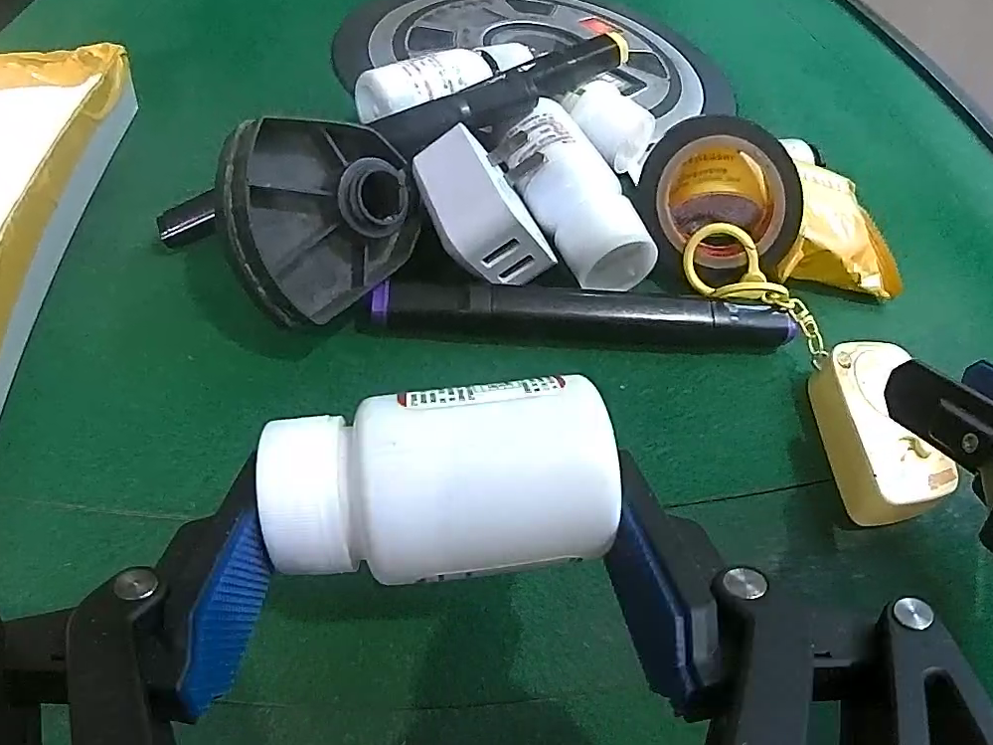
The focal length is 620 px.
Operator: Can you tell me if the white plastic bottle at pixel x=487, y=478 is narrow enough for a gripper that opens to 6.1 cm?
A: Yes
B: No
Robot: A: Yes
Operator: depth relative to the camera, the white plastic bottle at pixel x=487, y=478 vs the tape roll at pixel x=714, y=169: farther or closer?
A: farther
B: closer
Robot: B: closer
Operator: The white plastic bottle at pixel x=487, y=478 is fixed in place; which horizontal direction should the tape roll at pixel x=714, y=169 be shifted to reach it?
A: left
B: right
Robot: A: left
